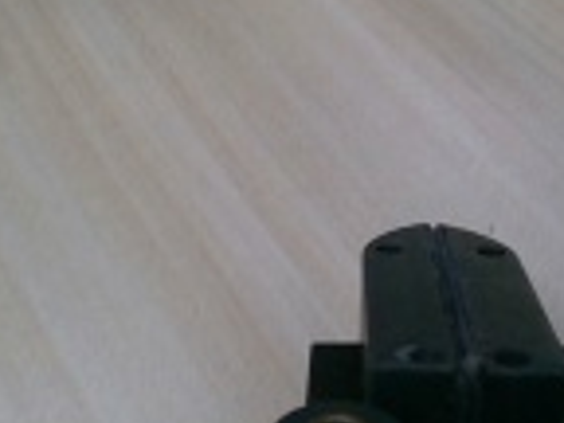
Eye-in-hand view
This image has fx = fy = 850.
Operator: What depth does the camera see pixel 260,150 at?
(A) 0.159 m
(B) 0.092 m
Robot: (A) 0.159 m
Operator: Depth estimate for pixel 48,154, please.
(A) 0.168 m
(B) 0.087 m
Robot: (A) 0.168 m
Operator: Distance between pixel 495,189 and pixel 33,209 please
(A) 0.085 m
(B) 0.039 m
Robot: (A) 0.085 m
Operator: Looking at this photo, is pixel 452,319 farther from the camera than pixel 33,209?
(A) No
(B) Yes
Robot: (A) No
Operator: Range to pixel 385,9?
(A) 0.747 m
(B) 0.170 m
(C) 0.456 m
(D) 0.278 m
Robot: (B) 0.170 m
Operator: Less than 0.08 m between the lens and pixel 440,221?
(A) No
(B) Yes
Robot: (A) No
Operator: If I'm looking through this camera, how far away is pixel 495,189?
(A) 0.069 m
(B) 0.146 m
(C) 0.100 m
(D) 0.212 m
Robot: (B) 0.146 m
